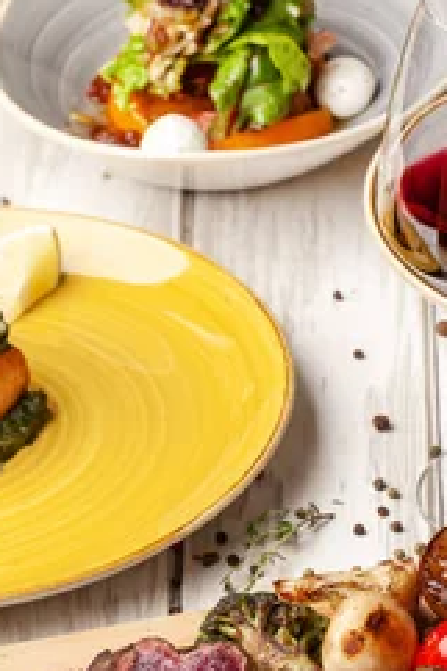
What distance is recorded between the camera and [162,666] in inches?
80.3

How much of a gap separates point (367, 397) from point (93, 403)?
0.30 meters

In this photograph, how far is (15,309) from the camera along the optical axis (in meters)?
2.80

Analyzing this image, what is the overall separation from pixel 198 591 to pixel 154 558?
7cm

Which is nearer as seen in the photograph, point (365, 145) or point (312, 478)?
point (312, 478)

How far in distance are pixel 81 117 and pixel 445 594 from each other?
3.58 feet

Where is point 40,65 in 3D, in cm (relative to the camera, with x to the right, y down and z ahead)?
(-23, -33, 319)

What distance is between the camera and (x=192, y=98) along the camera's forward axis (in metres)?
3.09

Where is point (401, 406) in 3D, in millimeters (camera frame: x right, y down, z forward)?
(191, 76, 2757)

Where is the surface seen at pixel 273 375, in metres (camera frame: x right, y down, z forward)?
(0.05, 0.04, 2.67)

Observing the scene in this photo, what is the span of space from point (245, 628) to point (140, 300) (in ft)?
2.32

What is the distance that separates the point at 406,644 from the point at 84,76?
1.23 meters

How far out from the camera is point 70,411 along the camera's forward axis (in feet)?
8.80

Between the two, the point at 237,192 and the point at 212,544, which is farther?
the point at 237,192

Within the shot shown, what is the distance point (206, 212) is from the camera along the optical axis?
3.07m

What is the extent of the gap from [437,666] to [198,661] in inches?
10.1

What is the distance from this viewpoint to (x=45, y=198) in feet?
10.2

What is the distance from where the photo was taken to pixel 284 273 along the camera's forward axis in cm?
297

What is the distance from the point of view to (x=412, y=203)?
2278mm

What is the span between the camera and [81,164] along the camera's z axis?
318 cm

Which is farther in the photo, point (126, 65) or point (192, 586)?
point (126, 65)
